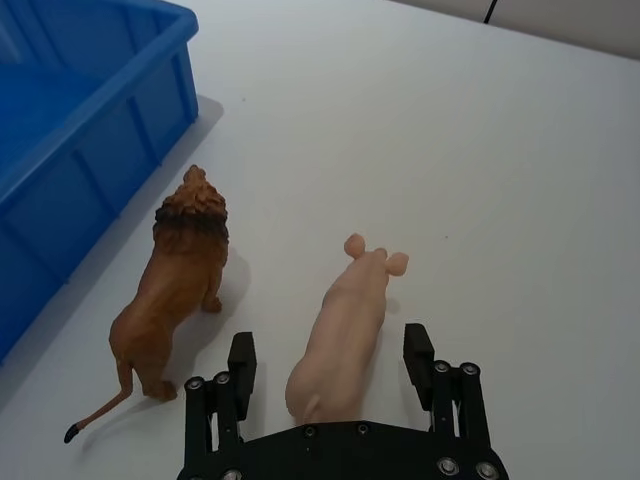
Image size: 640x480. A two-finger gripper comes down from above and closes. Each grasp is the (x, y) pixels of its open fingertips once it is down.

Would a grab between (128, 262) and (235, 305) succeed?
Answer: Yes

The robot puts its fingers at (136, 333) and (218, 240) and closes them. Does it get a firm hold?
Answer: No

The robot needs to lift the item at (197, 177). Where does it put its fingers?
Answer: [[126, 301], [215, 335]]

